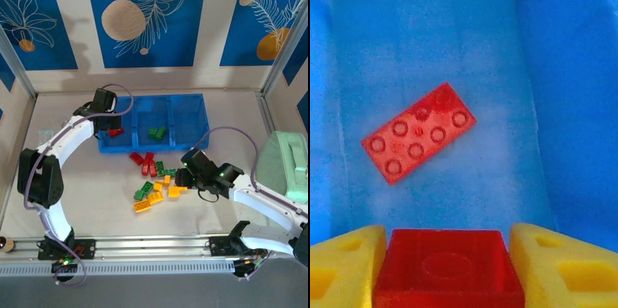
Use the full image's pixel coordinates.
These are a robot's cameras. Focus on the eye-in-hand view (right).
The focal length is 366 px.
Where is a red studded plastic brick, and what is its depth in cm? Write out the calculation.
Position in the image: (448, 284)
Edge pixels: (378, 280), (518, 280)
Apparent size = 518 − 378 = 140 px
Real size ≈ 3.1 cm
Depth = focal length × real size ÷ apparent size = 366 × 3.1 ÷ 140 = 8.1 cm
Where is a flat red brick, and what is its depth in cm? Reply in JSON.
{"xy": [421, 132], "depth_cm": 21.5}
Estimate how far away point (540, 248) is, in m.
0.075
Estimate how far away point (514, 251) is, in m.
0.087
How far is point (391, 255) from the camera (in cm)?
8.6
